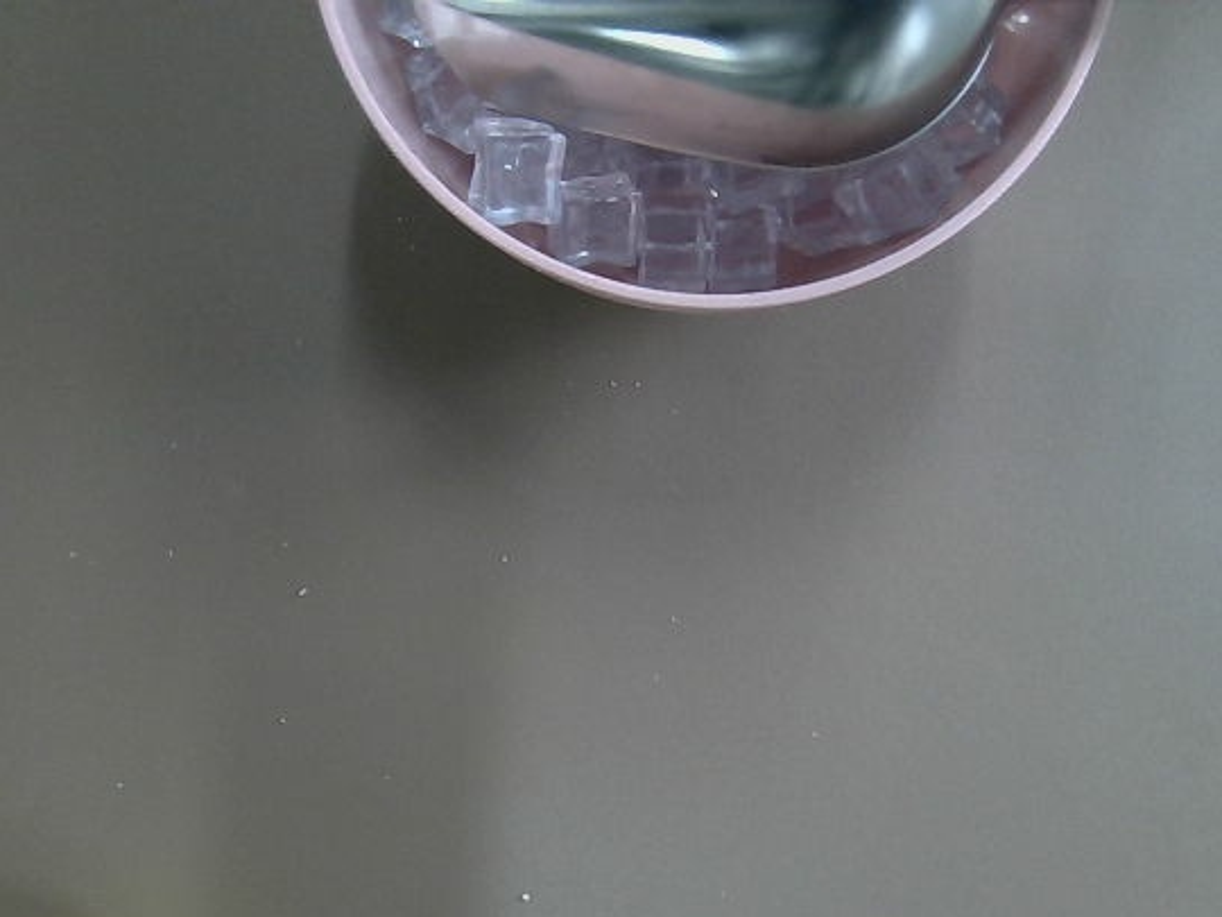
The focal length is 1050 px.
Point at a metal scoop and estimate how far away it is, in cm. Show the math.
Position in the image: (745, 80)
Endpoints: (467, 82), (967, 82)
Size in the image = 967 − 467 = 500 px
Real size ≈ 12.8 cm
Distance from the camera = focal length × real size / size in the image = 1050 × 12.8 / 500 = 26.9 cm
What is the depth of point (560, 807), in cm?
35.1
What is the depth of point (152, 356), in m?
0.351
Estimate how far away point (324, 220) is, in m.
0.352
